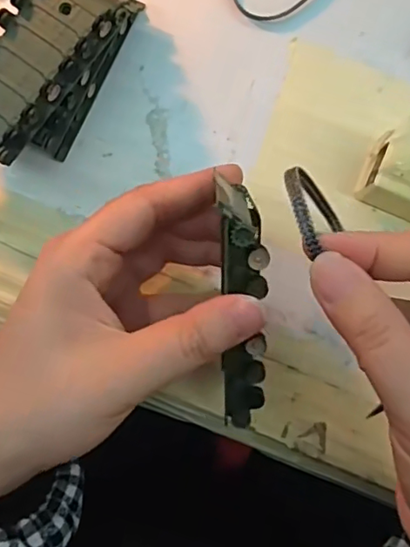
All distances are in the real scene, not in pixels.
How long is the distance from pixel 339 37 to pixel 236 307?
17.5cm

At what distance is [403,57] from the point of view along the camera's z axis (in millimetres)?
284

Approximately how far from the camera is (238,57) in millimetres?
285

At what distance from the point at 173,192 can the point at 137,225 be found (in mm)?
20

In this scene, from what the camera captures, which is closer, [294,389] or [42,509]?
[42,509]

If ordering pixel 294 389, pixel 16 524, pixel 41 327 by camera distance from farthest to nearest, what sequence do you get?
pixel 294 389, pixel 16 524, pixel 41 327

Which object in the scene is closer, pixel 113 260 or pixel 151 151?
pixel 113 260

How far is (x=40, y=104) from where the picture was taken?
9.48 inches

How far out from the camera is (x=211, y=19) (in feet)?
0.937

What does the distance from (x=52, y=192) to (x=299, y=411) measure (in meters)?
0.163

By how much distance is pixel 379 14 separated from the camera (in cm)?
28.7

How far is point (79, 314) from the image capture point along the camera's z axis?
0.204 metres

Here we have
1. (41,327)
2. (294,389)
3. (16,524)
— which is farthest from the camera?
(294,389)

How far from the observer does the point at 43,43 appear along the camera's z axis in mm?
241

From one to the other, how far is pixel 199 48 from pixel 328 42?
2.76 inches

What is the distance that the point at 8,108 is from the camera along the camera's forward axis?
0.789 feet

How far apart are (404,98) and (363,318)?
0.525 feet

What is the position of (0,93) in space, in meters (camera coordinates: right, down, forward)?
(-0.092, -0.080, 0.241)

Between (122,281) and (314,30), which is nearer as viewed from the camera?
(122,281)

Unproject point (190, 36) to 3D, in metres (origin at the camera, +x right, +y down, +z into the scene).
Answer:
(-0.008, -0.128, 0.286)

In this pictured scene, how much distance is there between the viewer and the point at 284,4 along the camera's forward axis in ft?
0.943

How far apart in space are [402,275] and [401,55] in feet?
0.516

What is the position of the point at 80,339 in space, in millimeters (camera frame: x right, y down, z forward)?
(-44, 23, 200)
